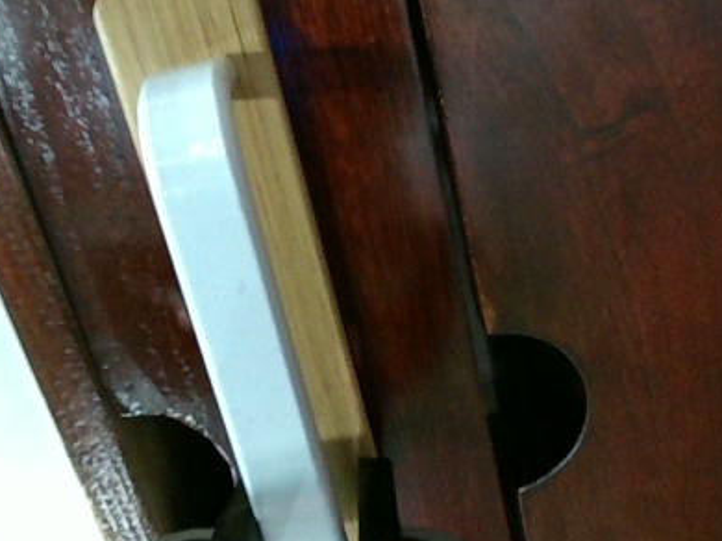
Query: What's the depth of the point at (306, 362) in this frame?
Result: Approx. 14.9 centimeters
Query: What's the depth of the point at (580, 199) in this frame?
Result: Approx. 14.7 centimeters
Query: What's the depth of the point at (145, 504) in this frame?
Result: Approx. 16.8 centimeters
Query: What's the depth of the point at (595, 173) in this frame?
Result: Approx. 14.5 centimeters
Query: What's the depth of the point at (711, 419) in this frame?
Result: Approx. 16.9 centimeters
Query: What's the depth of the point at (478, 514) in this frame?
Result: Approx. 17.3 centimeters
Query: How far into the scene is the point at (149, 204), counting from the camera?
Result: Approx. 14.2 centimeters
